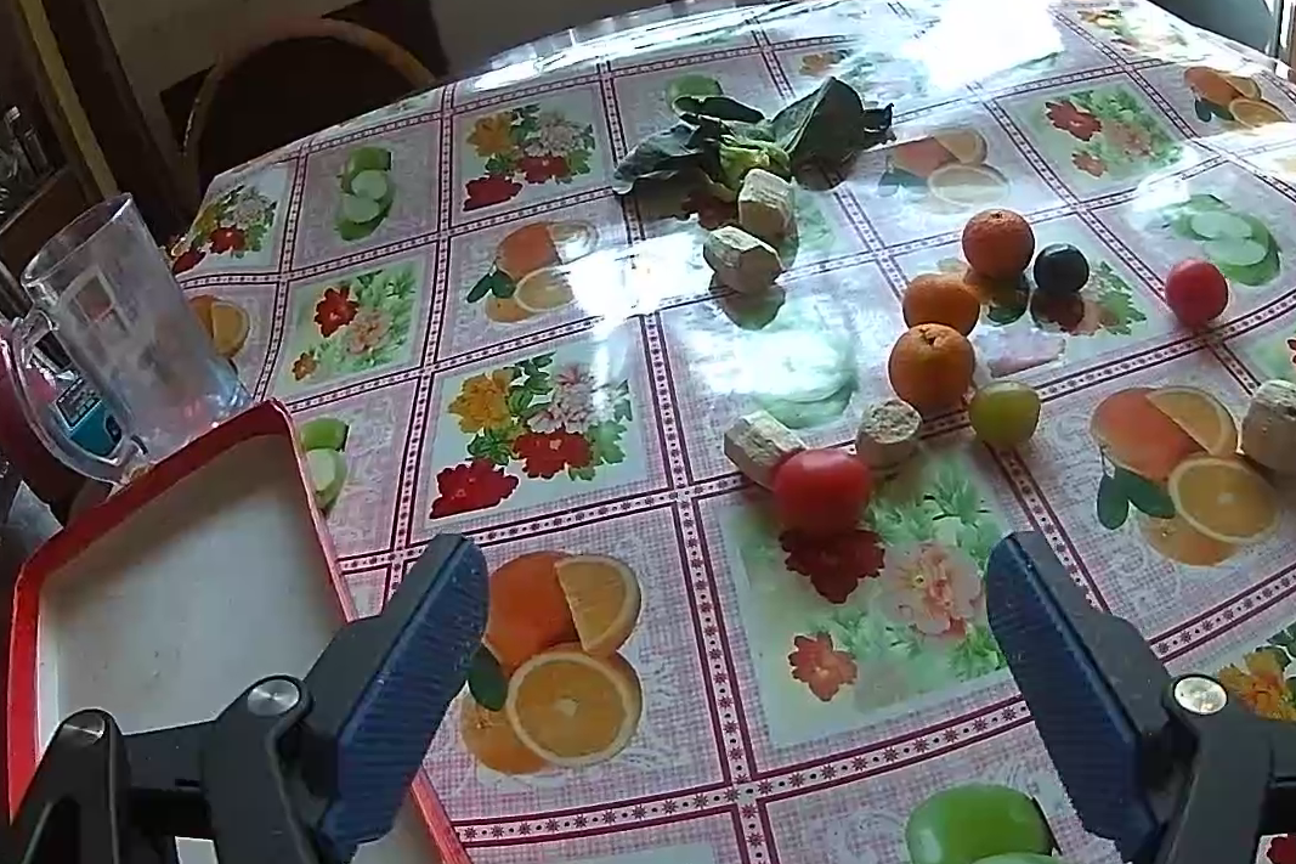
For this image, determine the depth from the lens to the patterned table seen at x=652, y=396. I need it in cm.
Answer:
33.5 cm
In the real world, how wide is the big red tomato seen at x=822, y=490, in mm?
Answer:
36 mm
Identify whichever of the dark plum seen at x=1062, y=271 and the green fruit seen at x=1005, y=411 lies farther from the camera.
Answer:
The dark plum
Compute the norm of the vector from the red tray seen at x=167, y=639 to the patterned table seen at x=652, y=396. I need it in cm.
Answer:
26.7 cm
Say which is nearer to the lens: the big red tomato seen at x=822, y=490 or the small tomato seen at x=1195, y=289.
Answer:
The big red tomato
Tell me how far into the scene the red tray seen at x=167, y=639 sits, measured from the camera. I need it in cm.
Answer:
25.3 cm
